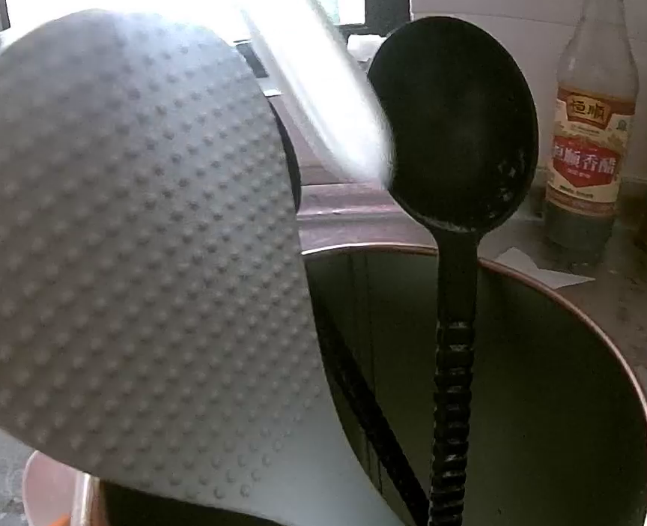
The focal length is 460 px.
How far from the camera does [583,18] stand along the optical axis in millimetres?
281

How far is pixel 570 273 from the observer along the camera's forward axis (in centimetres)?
31.7

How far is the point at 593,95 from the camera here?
28.4 centimetres

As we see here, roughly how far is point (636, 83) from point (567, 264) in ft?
0.52

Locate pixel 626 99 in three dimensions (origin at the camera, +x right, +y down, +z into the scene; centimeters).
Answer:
(21.4, -13.5, 27.7)

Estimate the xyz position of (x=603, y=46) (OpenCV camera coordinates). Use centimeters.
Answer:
(19.6, -17.5, 27.6)

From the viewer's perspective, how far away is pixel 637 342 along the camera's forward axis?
9.65 inches

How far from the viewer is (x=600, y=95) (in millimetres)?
281

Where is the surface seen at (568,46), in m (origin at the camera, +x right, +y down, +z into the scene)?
(0.180, -0.180, 0.299)

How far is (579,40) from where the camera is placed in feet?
0.94

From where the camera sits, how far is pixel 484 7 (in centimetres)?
32.4

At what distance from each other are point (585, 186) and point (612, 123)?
0.185 ft

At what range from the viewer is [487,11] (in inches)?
12.82

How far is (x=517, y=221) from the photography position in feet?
1.29
